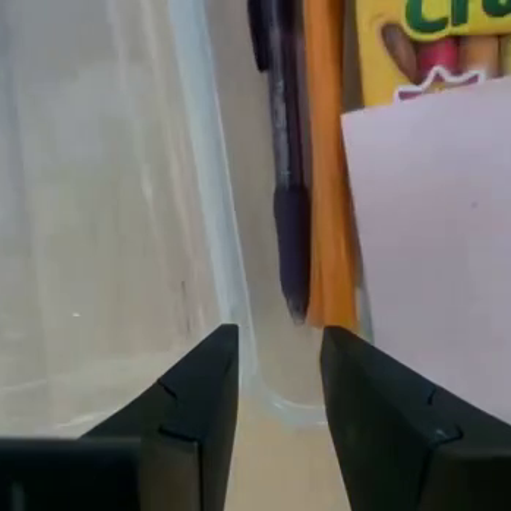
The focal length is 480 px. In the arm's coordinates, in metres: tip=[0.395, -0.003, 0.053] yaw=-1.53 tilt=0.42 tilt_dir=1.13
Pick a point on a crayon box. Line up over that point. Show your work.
Crayon box: at (437, 44)
Spot straight below the gripper: (311, 320)
Offset right in the picture ≈ 0.030 m
Offset up in the picture ≈ 0.067 m
Picture right, in the arm's axes = (cos(yaw), sin(yaw)) = (cos(-1.53), sin(-1.53)) = (0.041, -0.999)
Picture up, in the arm's axes = (-sin(yaw), cos(yaw)) = (0.999, 0.041)
Move = offset right × picture right + offset up × picture up = 0.030 × (0.041, -0.999) + 0.067 × (0.999, 0.041) = (0.068, -0.027) m
Target = tip + move = (0.395, -0.003) + (0.068, -0.027) = (0.463, -0.030) m
Distance to move = √(0.068² + (-0.027)²) = 0.073 m
Lined up already (within 0.02 m)? 0.073 ≥ 0.02, so no
